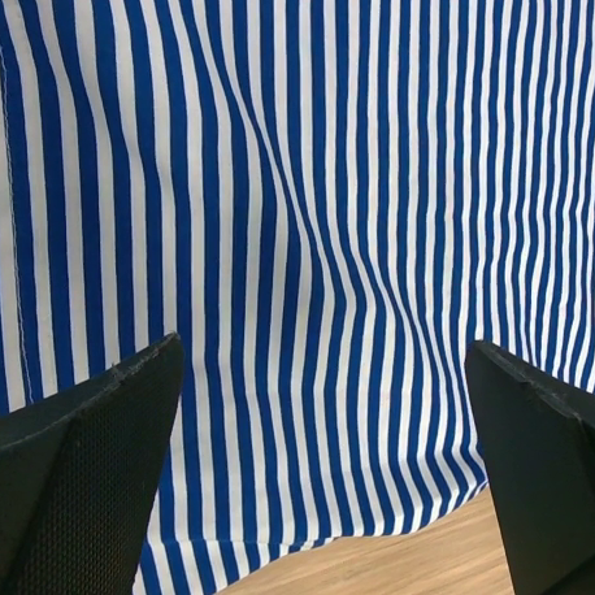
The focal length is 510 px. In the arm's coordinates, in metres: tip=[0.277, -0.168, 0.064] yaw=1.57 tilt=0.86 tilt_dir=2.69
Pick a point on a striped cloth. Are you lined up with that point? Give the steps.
Striped cloth: pixel (337, 176)
Where the gripper would land if it went straight down: (271, 319)
Gap right in the image: about 0.027 m
Gap up in the image: about 0.054 m
Image right, in the arm's axes = (cos(yaw), sin(yaw)) = (cos(1.57), sin(1.57)) = (0.001, 1.000)
Image up, in the arm's axes = (-sin(yaw), cos(yaw)) = (-1.000, 0.001)
Move = gap right * image right + gap up * image up = 0.027 * (0.001, 1.000) + 0.054 * (-1.000, 0.001) = (-0.054, 0.027) m
Target = tip + move = (0.277, -0.168) + (-0.054, 0.027) = (0.223, -0.141) m
Length of the move = sqrt((-0.054)^2 + 0.027^2) = 0.060 m
Lined up (within 0.02 m)? 0.060 >= 0.02, so no
